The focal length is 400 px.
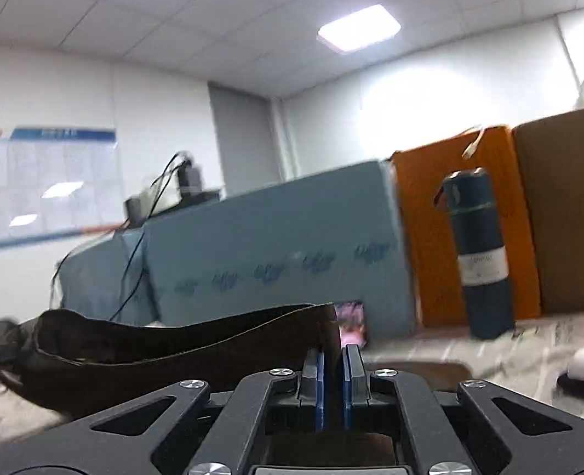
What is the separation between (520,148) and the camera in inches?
19.43

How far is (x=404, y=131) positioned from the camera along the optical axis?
361.0cm

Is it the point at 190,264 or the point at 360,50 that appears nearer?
the point at 190,264

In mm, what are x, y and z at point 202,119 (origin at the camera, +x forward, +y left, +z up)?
(3372, 777, 1005)

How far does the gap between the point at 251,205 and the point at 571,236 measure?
474mm

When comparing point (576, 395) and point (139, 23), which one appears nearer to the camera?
point (576, 395)

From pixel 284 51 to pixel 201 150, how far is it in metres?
1.089

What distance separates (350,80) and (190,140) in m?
1.723

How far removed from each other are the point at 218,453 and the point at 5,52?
300.8 centimetres

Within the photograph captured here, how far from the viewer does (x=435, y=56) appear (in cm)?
339.6

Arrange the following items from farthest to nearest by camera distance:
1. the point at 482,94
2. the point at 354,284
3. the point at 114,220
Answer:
the point at 482,94, the point at 114,220, the point at 354,284

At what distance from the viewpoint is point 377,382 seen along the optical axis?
0.296ft

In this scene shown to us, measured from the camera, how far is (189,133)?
324.7cm

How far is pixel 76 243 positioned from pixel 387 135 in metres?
2.800

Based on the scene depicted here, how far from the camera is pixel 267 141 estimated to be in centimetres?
400.0

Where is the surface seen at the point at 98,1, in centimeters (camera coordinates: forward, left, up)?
(200.0, 120.6, 143.0)

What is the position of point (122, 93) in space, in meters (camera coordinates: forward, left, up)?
(2.772, 1.286, 1.080)

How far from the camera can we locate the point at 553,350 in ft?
1.049

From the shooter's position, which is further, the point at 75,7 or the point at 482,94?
the point at 482,94

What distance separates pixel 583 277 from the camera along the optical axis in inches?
17.75

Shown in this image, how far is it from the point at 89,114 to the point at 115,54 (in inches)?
20.73

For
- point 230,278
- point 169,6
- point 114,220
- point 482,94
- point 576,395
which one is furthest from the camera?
point 482,94

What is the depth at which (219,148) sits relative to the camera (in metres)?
3.485
